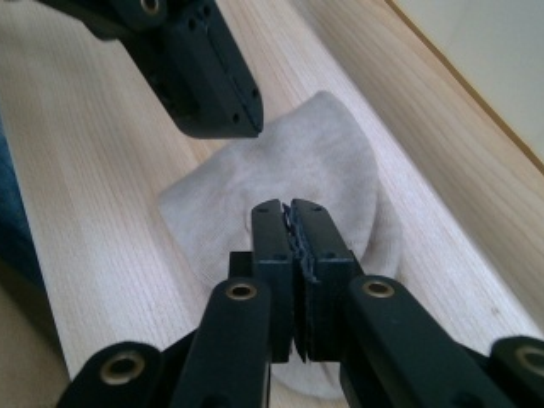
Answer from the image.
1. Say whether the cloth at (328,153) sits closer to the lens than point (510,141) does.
Yep.
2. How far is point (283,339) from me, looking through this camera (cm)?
Its depth is about 6.4 centimeters.
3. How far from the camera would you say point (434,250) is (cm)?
Roughly 15.3 centimeters from the viewpoint.
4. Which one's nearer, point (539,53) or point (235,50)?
Point (235,50) sits closer.
